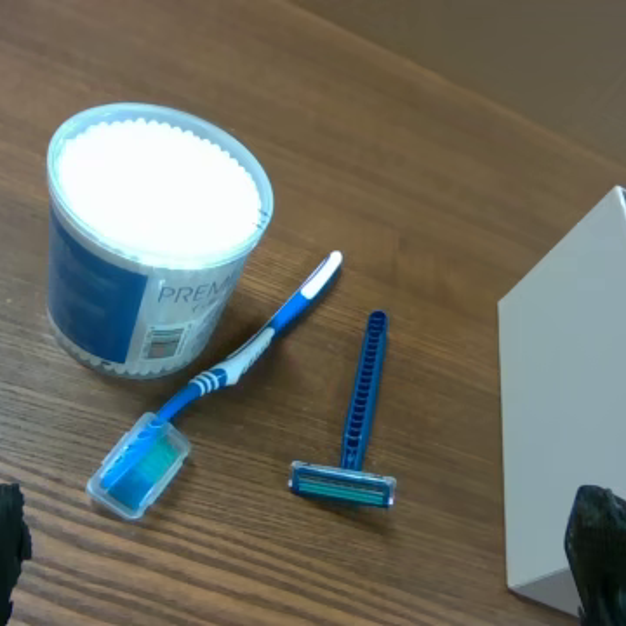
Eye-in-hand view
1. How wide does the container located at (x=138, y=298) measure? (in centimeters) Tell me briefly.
It's about 7.1 cm across.
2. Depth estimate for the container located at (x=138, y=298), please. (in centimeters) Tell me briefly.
The depth is 19.7 cm.
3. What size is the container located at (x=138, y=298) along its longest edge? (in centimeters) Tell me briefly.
Probably 10.9 cm.
